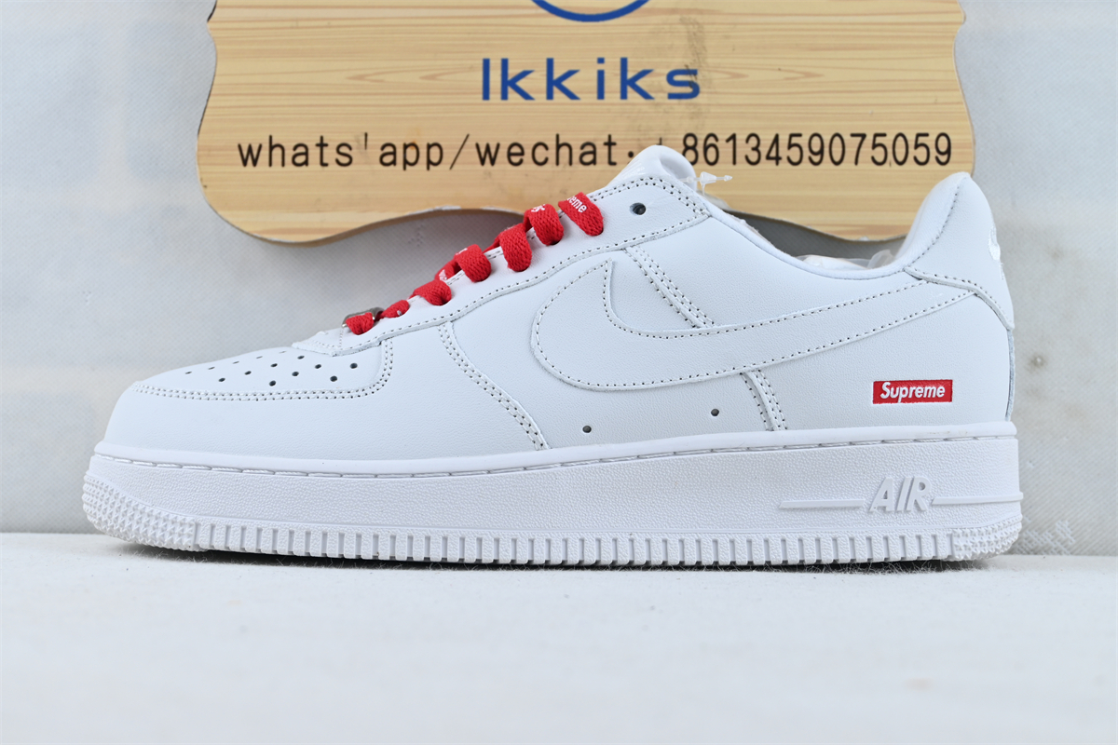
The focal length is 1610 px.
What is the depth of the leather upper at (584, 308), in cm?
51.4
